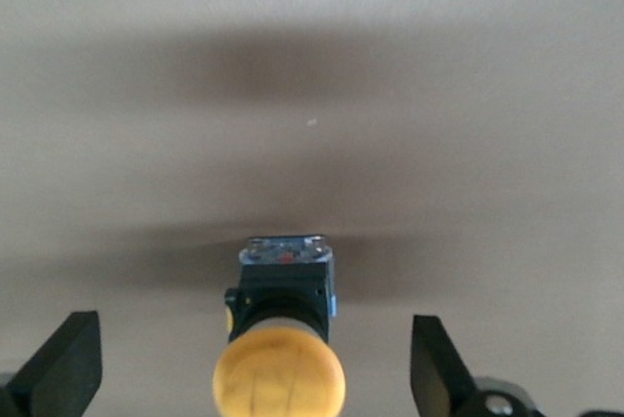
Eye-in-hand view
How much higher or lower than the tool line is the yellow button at [278, 388], as seen by the wrist camera in cm? Number only. Positive means down.
0.9
Left/right offset of the yellow button at [278, 388] with respect to the end effector in cm? Number only. Count right as positive.
0.6
